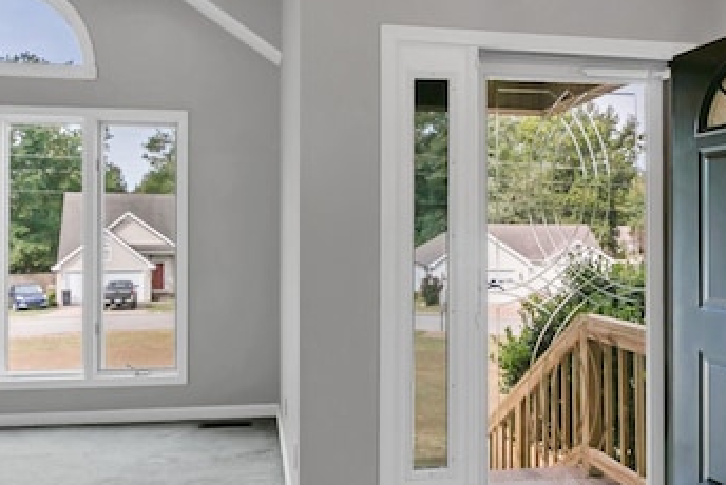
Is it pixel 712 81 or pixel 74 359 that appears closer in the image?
pixel 712 81

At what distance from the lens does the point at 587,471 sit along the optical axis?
3918 millimetres

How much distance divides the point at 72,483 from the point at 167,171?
218 centimetres

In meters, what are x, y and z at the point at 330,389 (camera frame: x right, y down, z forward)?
(-0.12, 0.57, 3.21)

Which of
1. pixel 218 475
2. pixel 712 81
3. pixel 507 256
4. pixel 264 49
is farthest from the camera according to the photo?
pixel 264 49

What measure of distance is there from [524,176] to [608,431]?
132 cm

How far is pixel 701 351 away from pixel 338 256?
1.51 meters

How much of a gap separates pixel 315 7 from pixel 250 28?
206 cm

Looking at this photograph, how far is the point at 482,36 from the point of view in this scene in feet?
10.7

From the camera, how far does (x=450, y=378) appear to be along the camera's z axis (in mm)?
3325

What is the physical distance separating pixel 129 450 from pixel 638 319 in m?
3.05

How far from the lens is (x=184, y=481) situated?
14.2ft

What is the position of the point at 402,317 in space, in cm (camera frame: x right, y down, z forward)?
(16, 30, 324)

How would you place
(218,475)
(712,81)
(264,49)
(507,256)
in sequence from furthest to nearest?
(264,49), (218,475), (507,256), (712,81)

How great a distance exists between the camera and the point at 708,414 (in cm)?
315

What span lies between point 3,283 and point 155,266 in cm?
97

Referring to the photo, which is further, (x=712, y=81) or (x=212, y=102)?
(x=212, y=102)

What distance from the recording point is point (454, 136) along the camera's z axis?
329cm

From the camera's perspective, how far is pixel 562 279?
3.72 metres

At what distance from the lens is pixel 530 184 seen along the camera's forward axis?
12.0ft

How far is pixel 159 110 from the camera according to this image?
5565mm

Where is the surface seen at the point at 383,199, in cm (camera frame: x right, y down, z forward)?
(8, -17, 321)

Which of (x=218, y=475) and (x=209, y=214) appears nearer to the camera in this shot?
(x=218, y=475)
